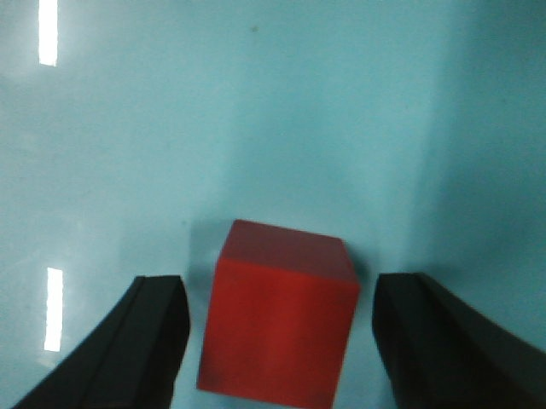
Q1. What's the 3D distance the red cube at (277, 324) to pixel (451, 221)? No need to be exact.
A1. 8 centimeters

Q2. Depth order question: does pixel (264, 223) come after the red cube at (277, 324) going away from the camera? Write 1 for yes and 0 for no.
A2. 1

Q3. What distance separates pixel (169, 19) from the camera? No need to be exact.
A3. 14 centimeters

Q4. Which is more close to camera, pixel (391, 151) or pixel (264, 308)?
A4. pixel (264, 308)

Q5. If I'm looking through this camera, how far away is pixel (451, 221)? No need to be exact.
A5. 15 centimeters

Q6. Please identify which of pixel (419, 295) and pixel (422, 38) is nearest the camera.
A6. pixel (419, 295)

